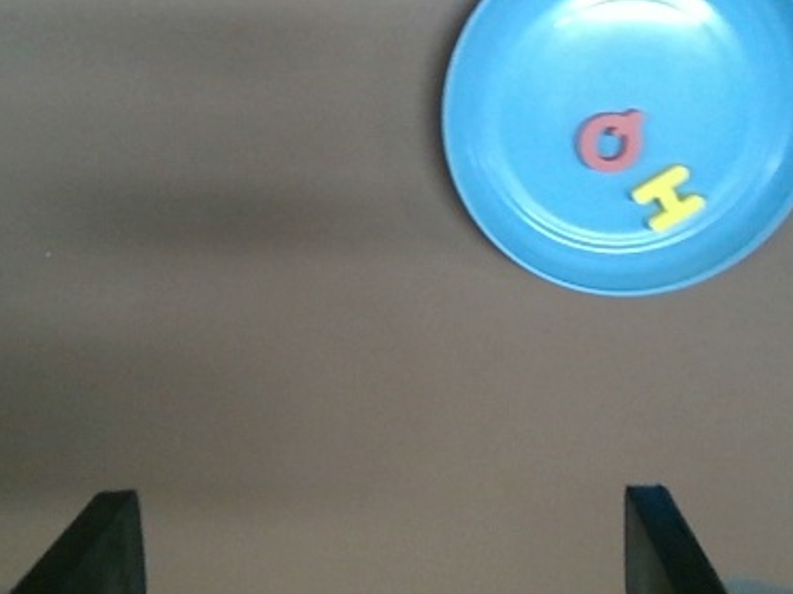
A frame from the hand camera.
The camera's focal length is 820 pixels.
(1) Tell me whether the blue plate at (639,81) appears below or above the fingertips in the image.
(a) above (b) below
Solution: a
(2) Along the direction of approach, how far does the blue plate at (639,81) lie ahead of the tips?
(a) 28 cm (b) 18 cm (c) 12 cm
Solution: a
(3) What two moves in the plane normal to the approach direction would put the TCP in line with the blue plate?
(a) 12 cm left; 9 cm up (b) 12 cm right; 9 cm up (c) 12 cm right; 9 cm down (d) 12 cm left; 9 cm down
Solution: b
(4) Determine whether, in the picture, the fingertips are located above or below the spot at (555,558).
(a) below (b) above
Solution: b
